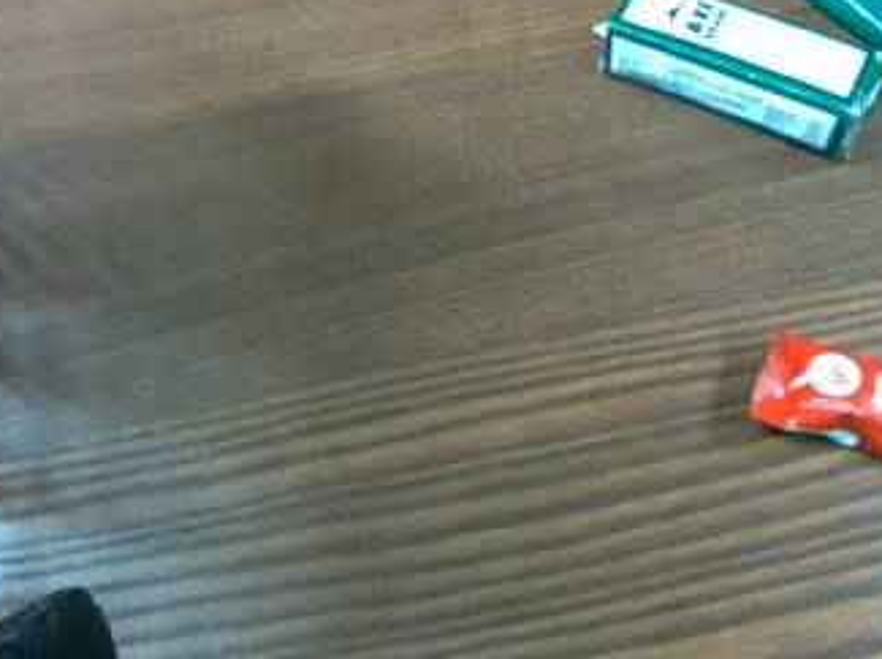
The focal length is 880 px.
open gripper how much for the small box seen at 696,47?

~37mm.

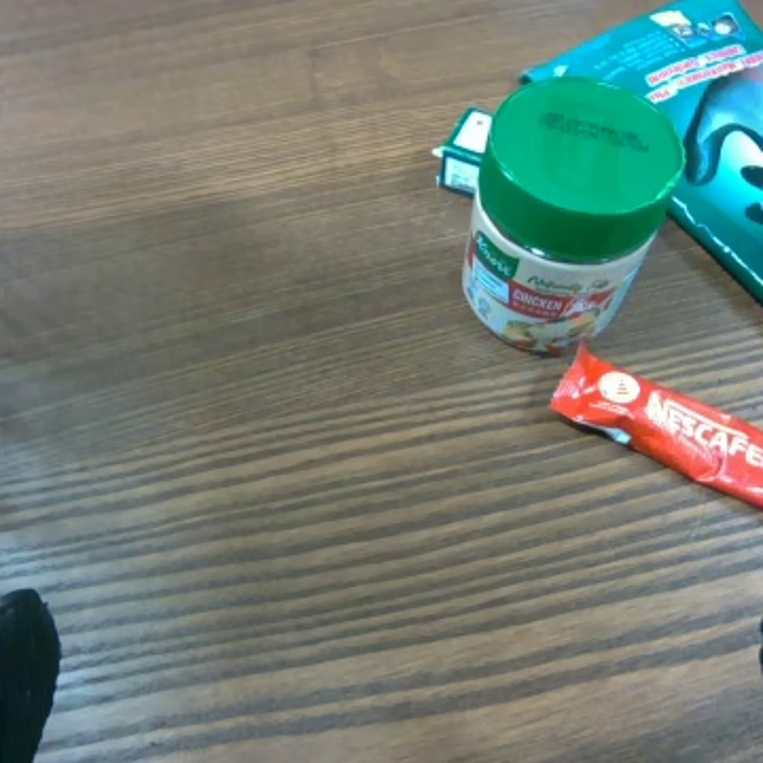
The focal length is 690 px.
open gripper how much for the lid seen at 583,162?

~60mm.

